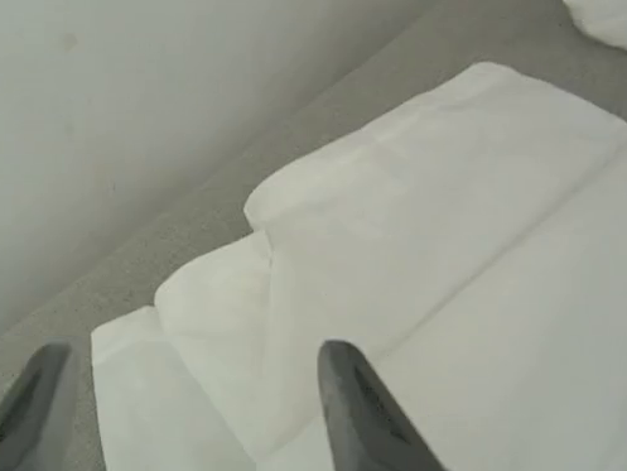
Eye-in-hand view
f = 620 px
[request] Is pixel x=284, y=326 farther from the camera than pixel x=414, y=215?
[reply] no
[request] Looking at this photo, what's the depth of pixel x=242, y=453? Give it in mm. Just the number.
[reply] 218
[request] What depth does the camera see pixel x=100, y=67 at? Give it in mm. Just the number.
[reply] 334
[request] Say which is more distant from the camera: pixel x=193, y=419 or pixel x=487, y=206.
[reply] pixel x=487, y=206
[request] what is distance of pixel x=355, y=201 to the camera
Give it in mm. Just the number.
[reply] 295
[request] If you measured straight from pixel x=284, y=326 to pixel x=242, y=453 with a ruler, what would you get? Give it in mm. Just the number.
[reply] 55
